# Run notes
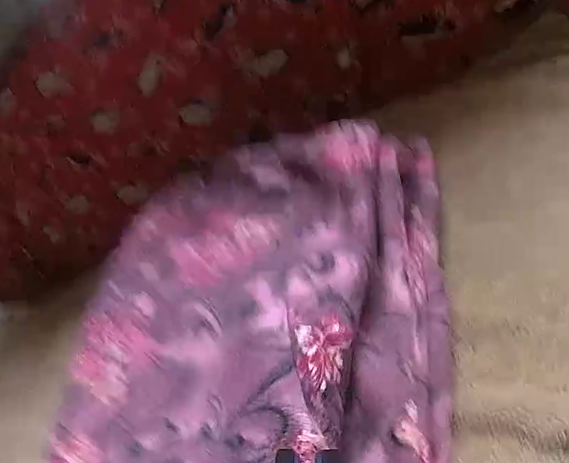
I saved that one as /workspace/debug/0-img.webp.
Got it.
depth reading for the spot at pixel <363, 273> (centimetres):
16.2
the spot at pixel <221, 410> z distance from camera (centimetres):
14.2
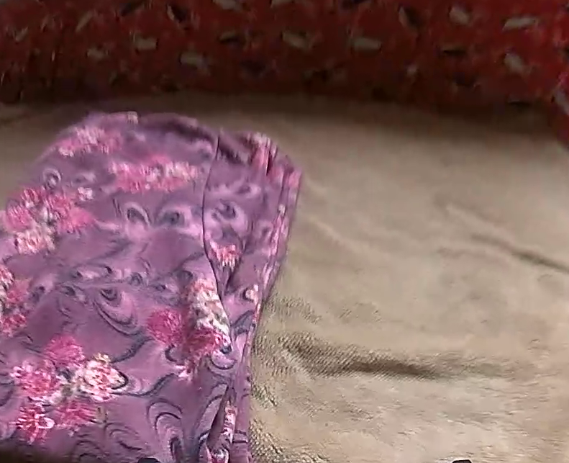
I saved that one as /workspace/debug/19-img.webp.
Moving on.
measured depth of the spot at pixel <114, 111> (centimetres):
55.2
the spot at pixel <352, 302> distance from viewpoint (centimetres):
25.8
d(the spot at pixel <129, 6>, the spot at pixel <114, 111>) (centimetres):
15.9
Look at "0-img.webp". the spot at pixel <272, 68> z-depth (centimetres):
37.3
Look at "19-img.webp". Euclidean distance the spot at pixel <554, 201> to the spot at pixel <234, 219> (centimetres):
28.5
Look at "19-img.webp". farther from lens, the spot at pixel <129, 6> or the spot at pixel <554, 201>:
spot at pixel <129, 6>
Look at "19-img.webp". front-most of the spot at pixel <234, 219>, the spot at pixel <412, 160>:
spot at pixel <234, 219>
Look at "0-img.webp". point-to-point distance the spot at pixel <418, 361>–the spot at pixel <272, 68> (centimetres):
30.6
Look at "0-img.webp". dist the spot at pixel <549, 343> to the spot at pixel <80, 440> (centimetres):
21.7
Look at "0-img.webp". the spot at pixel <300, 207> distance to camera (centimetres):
21.7
